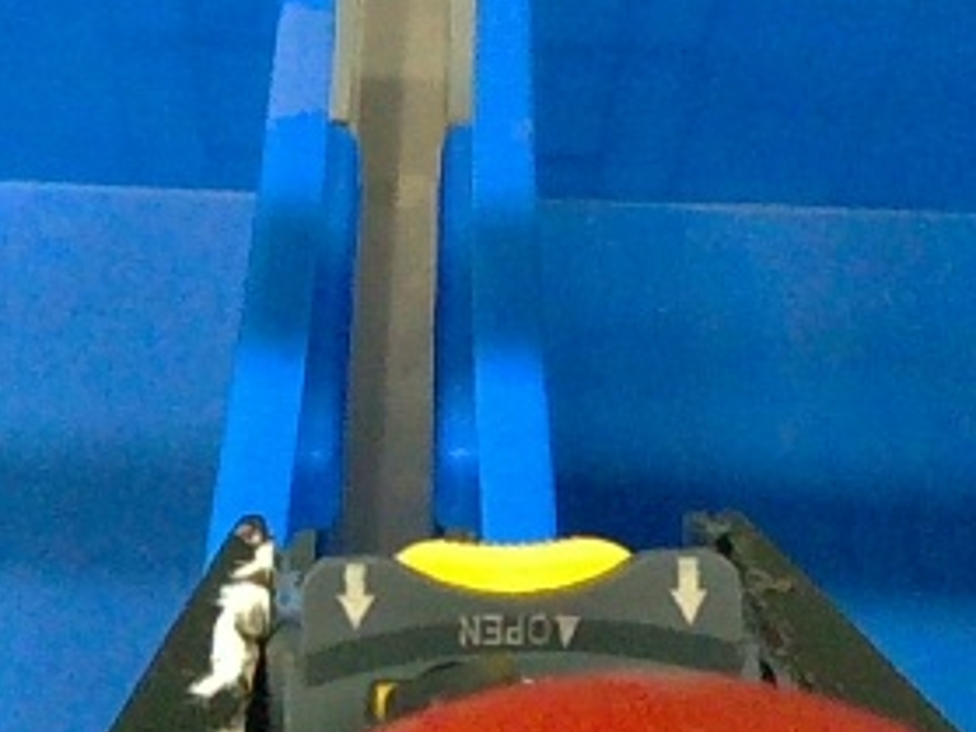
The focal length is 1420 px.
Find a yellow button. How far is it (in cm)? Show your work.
Location: (508, 569)
Edges: (414, 568), (624, 563)
Size in pixels = √((624 - 414)² + (568 - 563)²) = 210 px
Real size ≈ 1.4 cm
Distance = focal length × real size / size in pixels = 1420 × 1.4 / 210 = 9.5 cm
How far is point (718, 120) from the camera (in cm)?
50.0
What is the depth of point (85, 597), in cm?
44.0
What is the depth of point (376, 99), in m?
0.554
